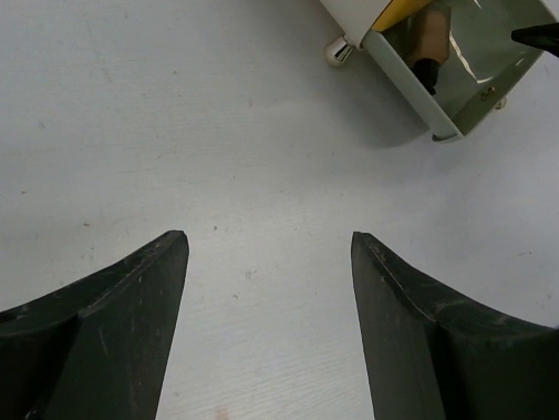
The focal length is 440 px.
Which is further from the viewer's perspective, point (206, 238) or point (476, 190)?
point (476, 190)

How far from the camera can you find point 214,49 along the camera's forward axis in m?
0.38

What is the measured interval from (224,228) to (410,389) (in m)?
0.28

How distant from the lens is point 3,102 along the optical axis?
1.025 ft

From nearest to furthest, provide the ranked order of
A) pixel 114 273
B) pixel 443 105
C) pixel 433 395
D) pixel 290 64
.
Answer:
pixel 433 395, pixel 114 273, pixel 290 64, pixel 443 105

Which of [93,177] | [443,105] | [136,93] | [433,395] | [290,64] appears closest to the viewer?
[433,395]

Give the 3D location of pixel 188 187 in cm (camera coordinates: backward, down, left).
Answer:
(-34.7, -1.8, 7.2)

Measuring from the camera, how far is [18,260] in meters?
0.29

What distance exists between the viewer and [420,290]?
92 millimetres

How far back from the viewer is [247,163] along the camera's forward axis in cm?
37.0

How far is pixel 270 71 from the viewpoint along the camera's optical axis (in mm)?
400

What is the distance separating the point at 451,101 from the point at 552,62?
0.23 metres

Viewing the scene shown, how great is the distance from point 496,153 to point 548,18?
5.71 inches

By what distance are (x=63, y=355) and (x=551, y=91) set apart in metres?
0.63

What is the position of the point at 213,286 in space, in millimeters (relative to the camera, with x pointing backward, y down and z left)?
(-336, 58, 51)

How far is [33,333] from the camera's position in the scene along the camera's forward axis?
64 millimetres

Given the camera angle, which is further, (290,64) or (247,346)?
(290,64)

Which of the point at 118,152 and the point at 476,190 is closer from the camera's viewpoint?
the point at 118,152

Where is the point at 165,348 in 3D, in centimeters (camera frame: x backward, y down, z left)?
(-12.9, 4.0, 3.3)

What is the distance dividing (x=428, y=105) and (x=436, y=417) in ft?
1.03

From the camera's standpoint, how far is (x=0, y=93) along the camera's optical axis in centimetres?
31.3

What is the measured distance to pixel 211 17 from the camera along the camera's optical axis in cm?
39.1

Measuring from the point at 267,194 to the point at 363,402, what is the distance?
0.19m
